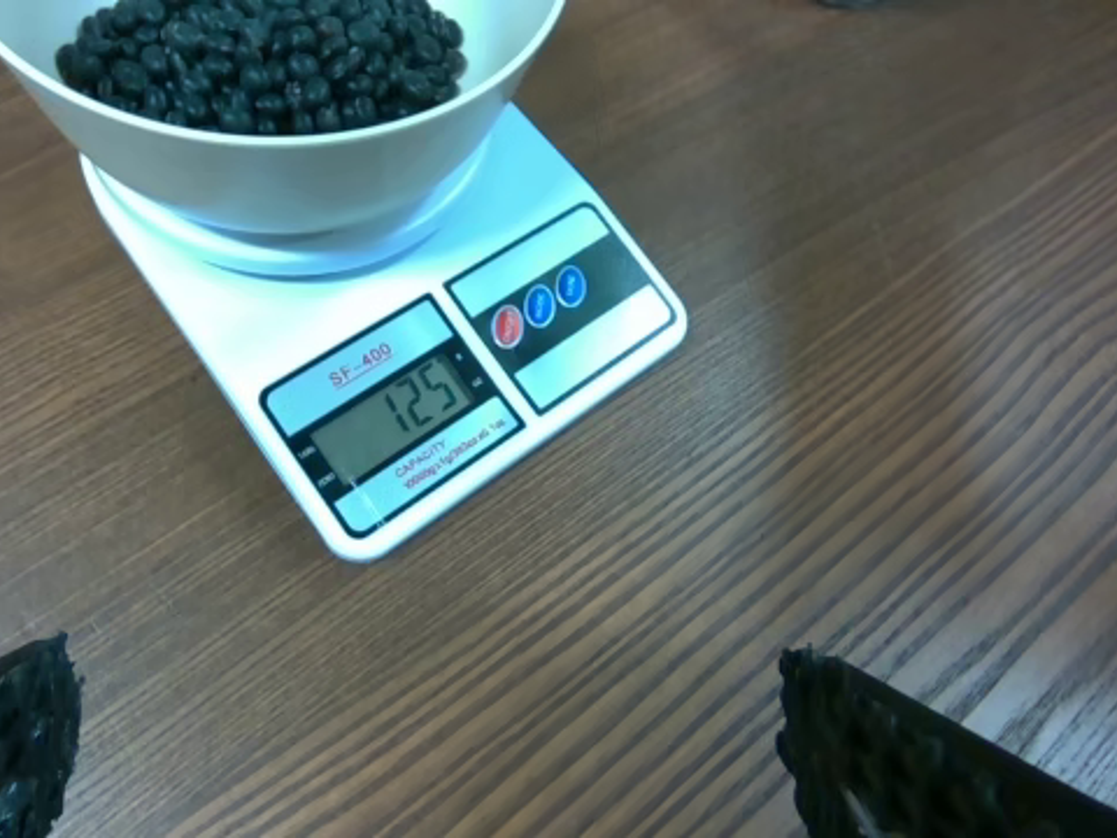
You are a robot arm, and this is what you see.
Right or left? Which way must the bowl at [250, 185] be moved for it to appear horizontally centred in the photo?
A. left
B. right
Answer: B
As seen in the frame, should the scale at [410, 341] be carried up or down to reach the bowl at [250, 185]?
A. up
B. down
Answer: A
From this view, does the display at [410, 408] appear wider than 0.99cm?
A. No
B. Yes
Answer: B
